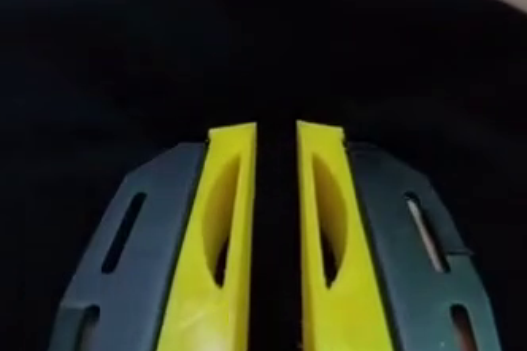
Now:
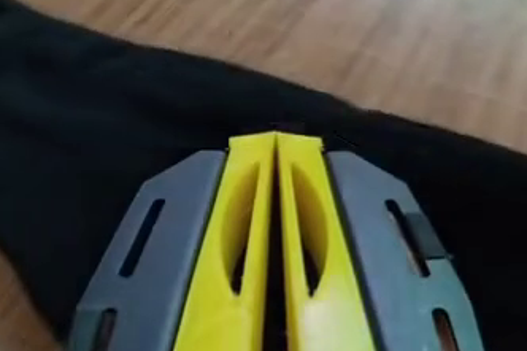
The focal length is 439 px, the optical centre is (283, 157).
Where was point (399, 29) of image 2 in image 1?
out of view
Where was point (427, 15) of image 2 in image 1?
out of view
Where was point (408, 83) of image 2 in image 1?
out of view
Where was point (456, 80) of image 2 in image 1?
out of view
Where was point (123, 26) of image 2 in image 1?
out of view
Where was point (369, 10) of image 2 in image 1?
out of view
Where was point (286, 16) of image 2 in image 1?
out of view
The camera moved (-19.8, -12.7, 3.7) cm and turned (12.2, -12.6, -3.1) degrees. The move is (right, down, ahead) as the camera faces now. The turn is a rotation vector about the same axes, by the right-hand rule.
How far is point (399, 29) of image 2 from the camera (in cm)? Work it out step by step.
Match in image 1: out of view, so can't triangulate
Estimated depth ≈ 39.7 cm
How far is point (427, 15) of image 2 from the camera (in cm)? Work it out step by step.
Match in image 1: out of view, so can't triangulate
Estimated depth ≈ 40.4 cm
